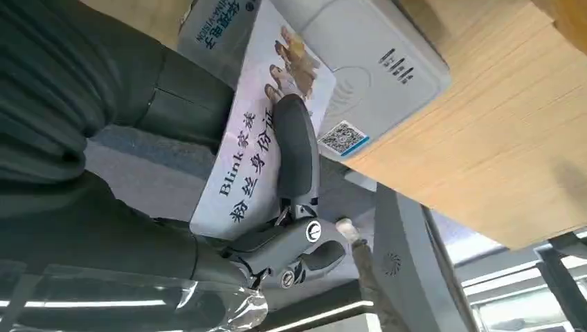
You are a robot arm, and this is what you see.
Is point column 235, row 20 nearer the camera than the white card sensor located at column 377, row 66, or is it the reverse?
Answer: point column 235, row 20
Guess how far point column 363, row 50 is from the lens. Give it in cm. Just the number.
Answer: 13.9
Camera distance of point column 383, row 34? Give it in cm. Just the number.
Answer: 13.5
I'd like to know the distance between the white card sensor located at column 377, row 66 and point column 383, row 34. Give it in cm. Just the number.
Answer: 1.6
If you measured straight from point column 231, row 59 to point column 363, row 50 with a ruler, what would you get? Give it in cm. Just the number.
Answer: 6.1
